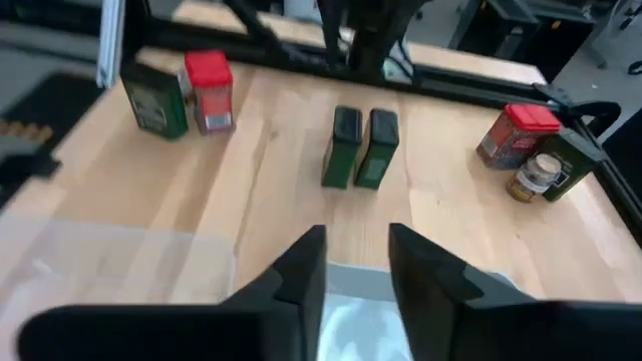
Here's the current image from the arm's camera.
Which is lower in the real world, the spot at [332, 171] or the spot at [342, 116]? the spot at [332, 171]
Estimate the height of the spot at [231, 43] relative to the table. 0.016 m
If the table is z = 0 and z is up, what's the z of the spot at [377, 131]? 0.081 m
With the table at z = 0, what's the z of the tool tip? 0.211 m
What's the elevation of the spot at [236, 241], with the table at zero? 0.000 m
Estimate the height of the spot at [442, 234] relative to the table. 0.000 m
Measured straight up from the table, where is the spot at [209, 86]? 0.076 m
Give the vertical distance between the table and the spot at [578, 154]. 0.077 m
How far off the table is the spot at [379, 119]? 0.082 m
